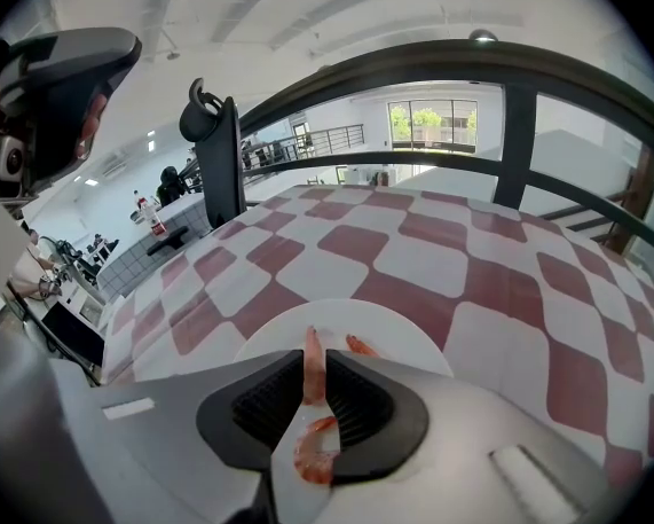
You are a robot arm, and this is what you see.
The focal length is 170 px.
Q1. Give a pixel on a pink shrimp, and its distance along the optical axis in inches.
A1. column 312, row 376, 3.9 inches

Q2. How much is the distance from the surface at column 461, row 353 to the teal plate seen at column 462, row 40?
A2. This photo doesn't show any teal plate.

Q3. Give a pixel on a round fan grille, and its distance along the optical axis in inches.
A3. I don't see the round fan grille anywhere in the frame.

Q4. Give me the range from the camera to the plate seen at column 391, row 322.
A4. Approximately 4.6 inches.

